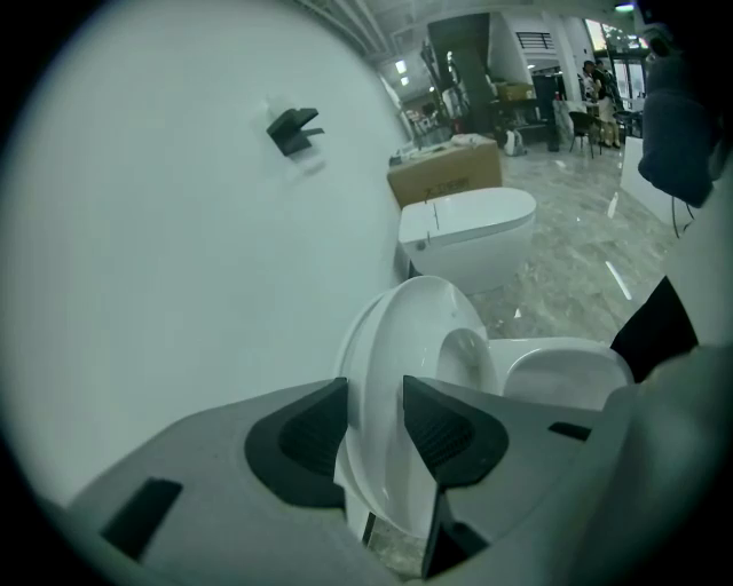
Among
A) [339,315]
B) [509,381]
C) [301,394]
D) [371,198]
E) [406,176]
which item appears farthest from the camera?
[406,176]

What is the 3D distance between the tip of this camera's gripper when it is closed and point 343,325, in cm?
45.0

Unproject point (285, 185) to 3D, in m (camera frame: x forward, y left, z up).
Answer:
(0.401, 0.237, 0.294)

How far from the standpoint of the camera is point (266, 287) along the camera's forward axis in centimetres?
33.7

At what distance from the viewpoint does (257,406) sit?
0.183ft

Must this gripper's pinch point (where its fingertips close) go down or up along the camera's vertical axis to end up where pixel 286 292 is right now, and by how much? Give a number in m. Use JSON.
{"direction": "up", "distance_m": 0.055}

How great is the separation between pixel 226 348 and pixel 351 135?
112.3 cm

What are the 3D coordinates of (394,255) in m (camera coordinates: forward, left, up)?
(1.048, -0.135, 0.230)

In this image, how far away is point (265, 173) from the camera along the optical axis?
1.128 ft

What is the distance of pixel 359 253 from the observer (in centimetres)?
69.0

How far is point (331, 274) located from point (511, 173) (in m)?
2.601

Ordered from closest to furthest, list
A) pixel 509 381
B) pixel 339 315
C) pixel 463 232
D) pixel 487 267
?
pixel 509 381 → pixel 339 315 → pixel 463 232 → pixel 487 267

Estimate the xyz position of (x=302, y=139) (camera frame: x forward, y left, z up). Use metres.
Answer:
(0.418, 0.220, 0.487)

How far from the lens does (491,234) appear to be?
637mm

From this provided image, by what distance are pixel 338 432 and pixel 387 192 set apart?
52.03 inches

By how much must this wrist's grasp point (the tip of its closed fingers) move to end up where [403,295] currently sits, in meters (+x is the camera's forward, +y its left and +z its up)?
(0.028, -0.017, 0.051)

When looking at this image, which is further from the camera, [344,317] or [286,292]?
[344,317]

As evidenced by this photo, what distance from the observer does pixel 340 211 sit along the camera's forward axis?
612 mm

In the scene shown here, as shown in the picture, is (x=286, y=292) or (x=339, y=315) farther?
(x=339, y=315)

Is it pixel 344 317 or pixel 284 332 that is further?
pixel 344 317

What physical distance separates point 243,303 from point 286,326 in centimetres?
11.1

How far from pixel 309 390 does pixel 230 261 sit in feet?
1.080

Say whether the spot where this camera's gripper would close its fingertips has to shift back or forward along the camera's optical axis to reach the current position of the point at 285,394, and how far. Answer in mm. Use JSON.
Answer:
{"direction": "back", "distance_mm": 40}

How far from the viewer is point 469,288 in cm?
93.7

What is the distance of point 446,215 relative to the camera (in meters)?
0.763

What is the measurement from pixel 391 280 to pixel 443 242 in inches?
13.62

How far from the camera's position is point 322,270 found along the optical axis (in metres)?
0.497
